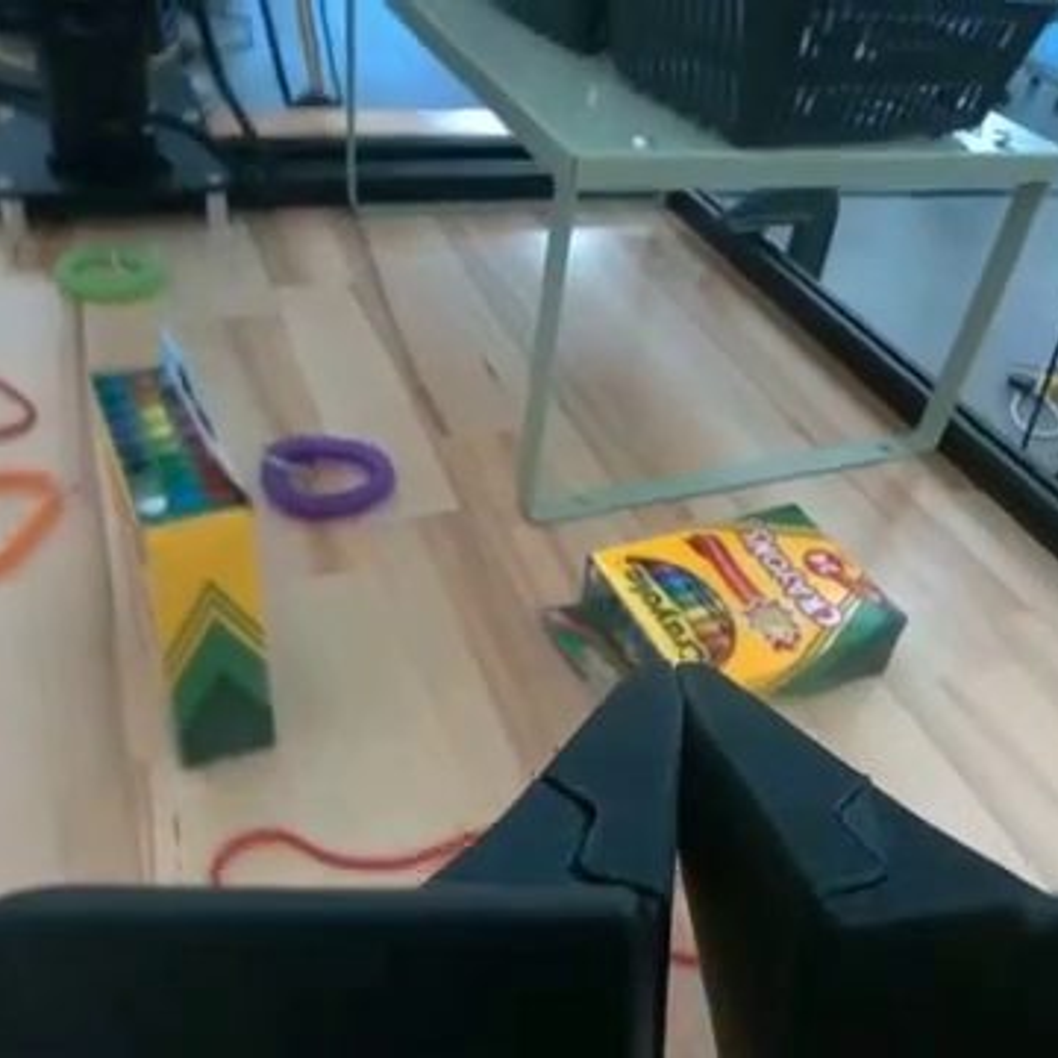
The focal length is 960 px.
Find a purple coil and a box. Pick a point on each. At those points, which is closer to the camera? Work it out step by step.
Purple coil: at (301, 451), depth ≈ 40.2 cm
Box: at (745, 598), depth ≈ 34.5 cm
Compare the depths: 34.5 < 40.2
Closer: box
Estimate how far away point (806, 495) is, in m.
0.45
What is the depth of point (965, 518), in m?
0.45
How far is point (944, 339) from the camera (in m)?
2.55
